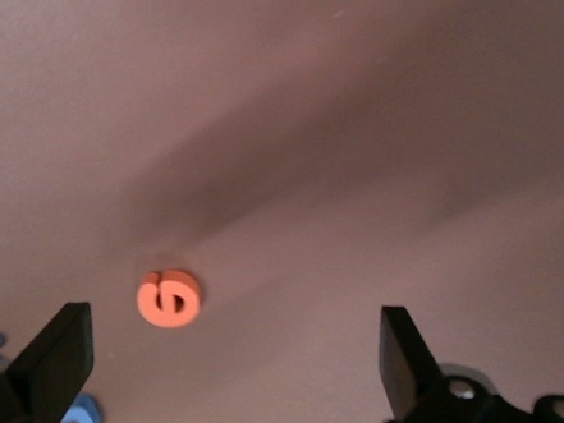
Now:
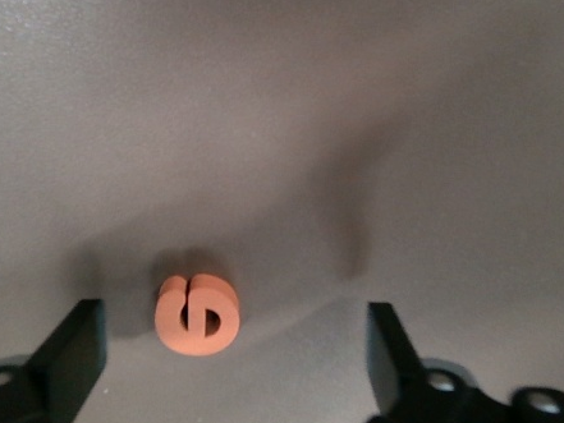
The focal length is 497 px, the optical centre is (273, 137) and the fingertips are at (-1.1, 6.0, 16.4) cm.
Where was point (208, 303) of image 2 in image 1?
[174, 291]
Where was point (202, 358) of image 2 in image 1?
[174, 328]
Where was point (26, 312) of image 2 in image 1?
[47, 304]
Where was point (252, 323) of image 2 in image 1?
[214, 297]
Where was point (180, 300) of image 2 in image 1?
[154, 290]
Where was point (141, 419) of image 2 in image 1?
[137, 373]
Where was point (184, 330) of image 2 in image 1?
[159, 310]
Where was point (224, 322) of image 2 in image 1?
[187, 303]
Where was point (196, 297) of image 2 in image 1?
[165, 287]
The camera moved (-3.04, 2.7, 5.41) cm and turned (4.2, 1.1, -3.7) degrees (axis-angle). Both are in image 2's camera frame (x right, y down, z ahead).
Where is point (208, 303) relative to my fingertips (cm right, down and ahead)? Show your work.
In image 1: (174, 291)
Lens distortion: small
Without the rotation = (174, 291) rotated by (-4.2, -1.1, 3.7) degrees = (150, 325)
Shift in x = 150 − 208 = -58 px
Pixels from centre = 150 − 273 = -123 px
Depth = (focal length × move right − pixels from centre × move ahead) / shift = (497 × (-3.04) − (-123) × 5.41) / (-58) = (-1510.88 − (-665.43)) / (-58) = -845.45 / (-58) = 14.6 cm
Right of the camera = (x − centre x) × depth / focal length = (208 − 273) × 14.6 / 497 = -1.9 cm
Down from the camera = (y − centre y) × depth / focal length = (303 − 137) × 14.6 / 497 = 4.9 cm
Offset = (right, down, depth) − fingertips = (-1.9, 4.9, 14.6) − (-1.1, 6.0, 16.4) = (-0.8, -1.1, -1.8) cm
If I closed now, would that point be between the fingertips? maybe
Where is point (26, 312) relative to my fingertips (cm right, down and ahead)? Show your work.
In image 1: (47, 304)
Lens distortion: small, but the point shifts too little to triangulate reliably
Depth ≈ 15.2 cm
Right of the camera = (x − centre x) × depth / focal length = (26 − 273) × 15.2 / 497 = -7.6 cm
Down from the camera = (y − centre y) × depth / focal length = (312 − 137) × 15.2 / 497 = 5.4 cm
Offset = (right, down, depth) − fingertips = (-7.6, 5.4, 15.2) − (-1.1, 6.0, 16.4) = (-6.5, -0.6, -1.2) cm
If I closed now, would that point be between the fingertips? no
